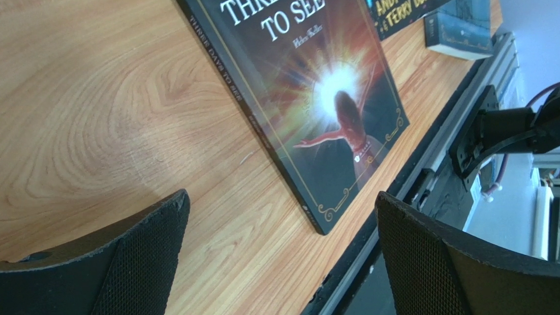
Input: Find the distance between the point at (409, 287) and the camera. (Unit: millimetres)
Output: approximately 108 millimetres
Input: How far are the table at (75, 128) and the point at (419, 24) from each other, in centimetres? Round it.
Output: approximately 36 centimetres
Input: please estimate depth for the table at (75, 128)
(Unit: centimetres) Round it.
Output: approximately 14 centimetres
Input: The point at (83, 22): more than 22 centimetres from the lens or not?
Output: no
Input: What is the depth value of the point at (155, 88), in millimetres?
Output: approximately 162 millimetres
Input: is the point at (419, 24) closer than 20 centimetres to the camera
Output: no
